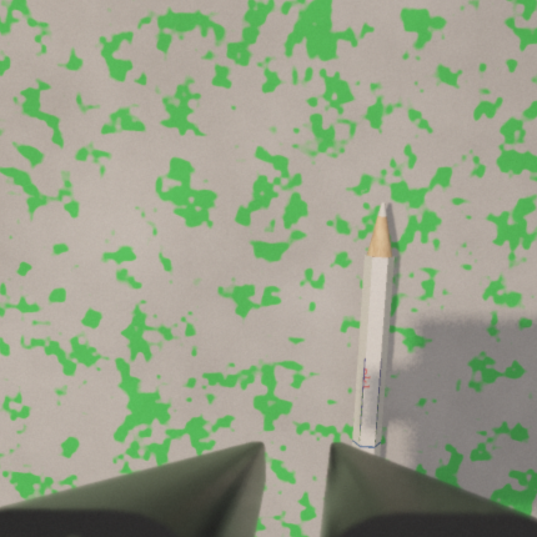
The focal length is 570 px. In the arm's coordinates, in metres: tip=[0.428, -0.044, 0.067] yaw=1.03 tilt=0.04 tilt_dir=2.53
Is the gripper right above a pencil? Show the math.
Pencil: pixel (374, 339)
Where the gripper would land: (324, 320)
Error right in the picture: about 0.018 m
Error up in the picture: about -0.004 m
Picture right, in the arm's axes = (cos(yaw), sin(yaw)) = (cos(1.03), sin(1.03)) = (0.515, 0.857)
Picture up, in the arm's axes = (-sin(yaw), cos(yaw)) = (-0.857, 0.515)
Move = error right * picture right + error up * picture up = 0.018 * (0.515, 0.857) + (-0.004) * (-0.857, 0.515) = (0.013, 0.013) m
Target = tip + move = (0.428, -0.044) + (0.013, 0.013) = (0.441, -0.031) m
Length of the move = sqrt(0.013^2 + 0.013^2) = 0.018 m
Lined up (within 0.02 m)? 0.018 < 0.02, so yes
